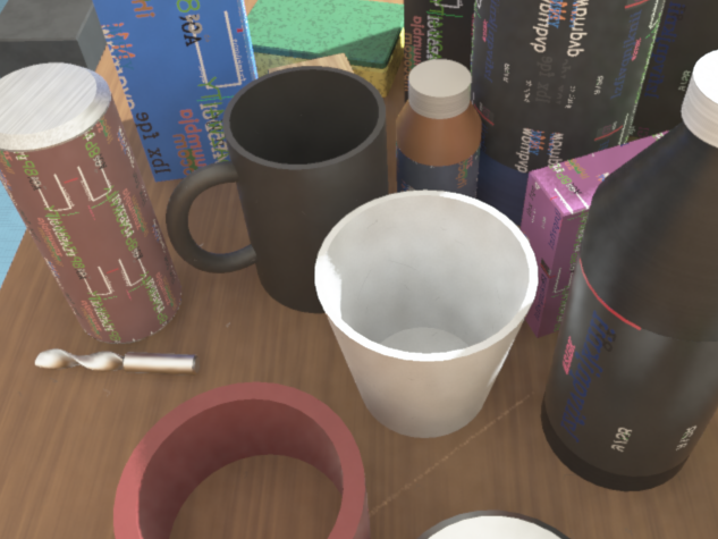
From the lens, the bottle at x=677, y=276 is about 22.8cm away.
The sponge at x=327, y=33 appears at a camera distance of 50.9cm.
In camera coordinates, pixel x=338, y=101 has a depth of 37.7cm.
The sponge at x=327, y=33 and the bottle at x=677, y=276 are 34.3cm apart.
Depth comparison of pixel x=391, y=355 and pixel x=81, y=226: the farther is pixel x=81, y=226.
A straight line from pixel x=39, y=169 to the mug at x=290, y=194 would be 9.9cm long.
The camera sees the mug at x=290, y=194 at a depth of 33.3cm.
